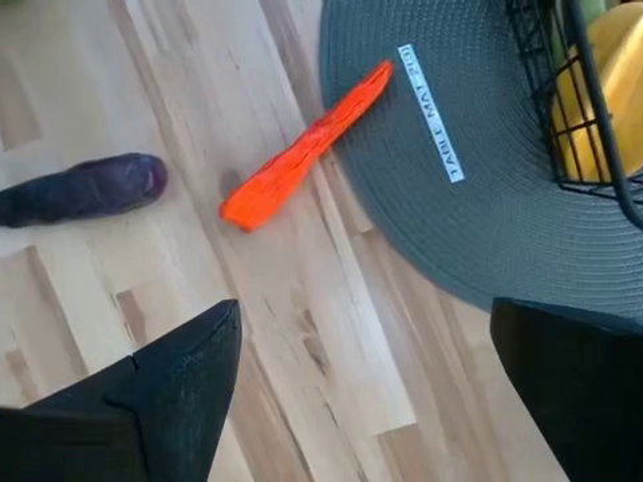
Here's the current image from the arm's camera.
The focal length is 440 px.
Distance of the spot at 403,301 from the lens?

31.0 centimeters

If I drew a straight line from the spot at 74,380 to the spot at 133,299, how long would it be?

8.1 centimeters

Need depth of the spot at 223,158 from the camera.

30.9 centimeters

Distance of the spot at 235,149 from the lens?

30.8 centimeters

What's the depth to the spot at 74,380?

33.1 centimeters

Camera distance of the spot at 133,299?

32.2 centimeters

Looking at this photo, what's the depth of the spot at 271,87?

30.2 centimeters

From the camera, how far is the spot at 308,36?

29.8 centimeters

